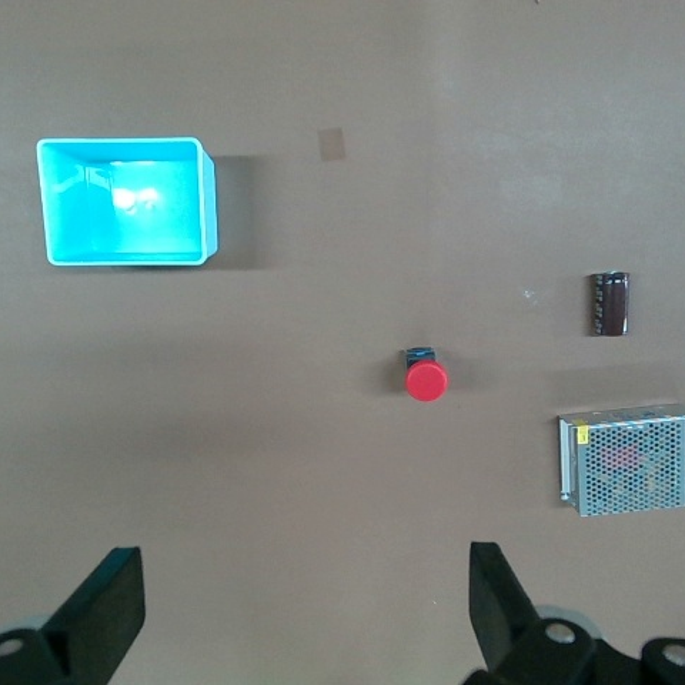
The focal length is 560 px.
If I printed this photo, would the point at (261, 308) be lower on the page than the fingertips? No.
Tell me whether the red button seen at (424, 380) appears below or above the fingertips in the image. Above.
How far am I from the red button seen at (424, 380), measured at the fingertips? 13.9 in.
